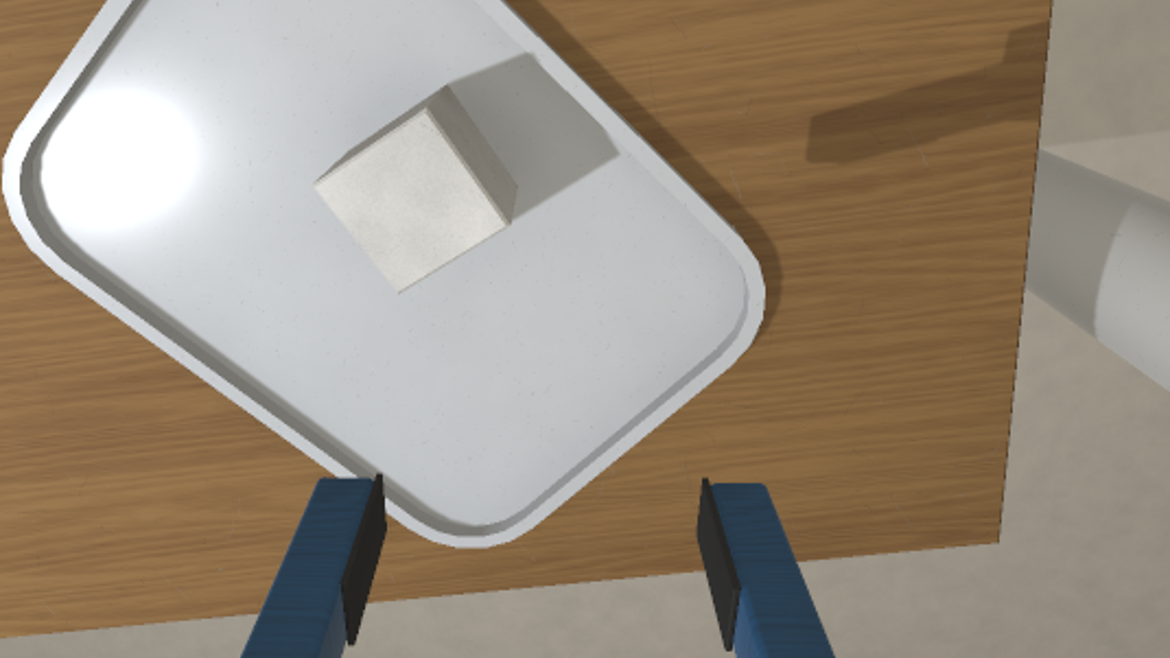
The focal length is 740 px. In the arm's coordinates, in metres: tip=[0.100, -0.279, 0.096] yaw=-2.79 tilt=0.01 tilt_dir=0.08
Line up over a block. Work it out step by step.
Block: pixel (420, 191)
Spot straight below the gripper: (550, 245)
Error right in the image ≈ -0.043 m
Error up in the image ≈ 0.038 m
Image right, in the arm's axes = (cos(yaw), sin(yaw)) = (cos(-2.79), sin(-2.79)) = (-0.939, -0.344)
Image up, in the arm's axes = (-sin(yaw), cos(yaw)) = (0.344, -0.939)
Move = error right * image right + error up * image up = -0.043 * (-0.939, -0.344) + 0.038 * (0.344, -0.939) = (0.053, -0.021) m
Goal = tip + move = (0.100, -0.279) + (0.053, -0.021) = (0.153, -0.300) m
Distance to move = sqrt(0.053^2 + (-0.021)^2) = 0.057 m
Lined up before the move (within 0.02 m)? 0.057 >= 0.02, so no
